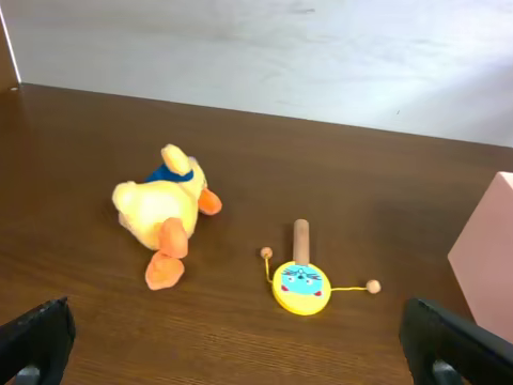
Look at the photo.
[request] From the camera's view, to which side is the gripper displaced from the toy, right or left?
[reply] right
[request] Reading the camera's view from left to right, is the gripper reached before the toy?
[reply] no
